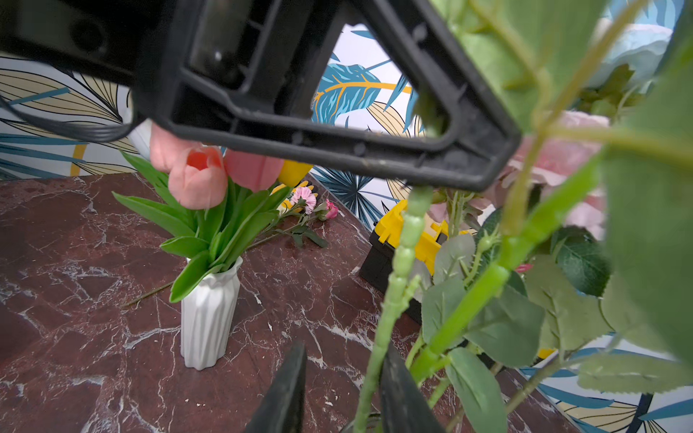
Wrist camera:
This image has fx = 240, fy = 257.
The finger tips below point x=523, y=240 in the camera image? Yes.
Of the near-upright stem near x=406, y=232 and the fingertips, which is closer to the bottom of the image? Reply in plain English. The fingertips are nearer the bottom of the image than the near-upright stem near x=406, y=232.
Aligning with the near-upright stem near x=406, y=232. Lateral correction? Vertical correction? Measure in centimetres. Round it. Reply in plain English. Slide 2 centimeters right and 5 centimeters up.
